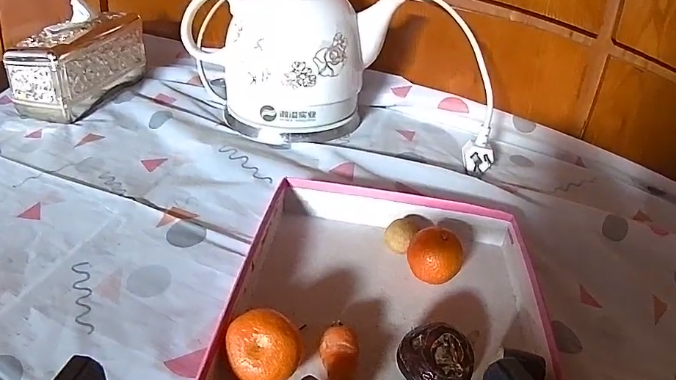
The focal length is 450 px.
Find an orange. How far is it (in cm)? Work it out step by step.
Pixel: (261, 338)
Edges: (227, 354), (300, 340)
Apparent size = sqrt((300 - 227)^2 + (354 - 340)^2) = 74 px
Real size ≈ 3.7 cm
Depth = focal length * real size / apparent size = 450 * 3.7 / 74 = 22.5 cm
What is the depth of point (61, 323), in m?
0.254
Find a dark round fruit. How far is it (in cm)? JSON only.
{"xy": [437, 362], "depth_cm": 22.2}
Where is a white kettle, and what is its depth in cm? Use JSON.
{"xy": [294, 57], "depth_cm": 40.7}
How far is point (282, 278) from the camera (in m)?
0.296
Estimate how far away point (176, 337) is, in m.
0.256
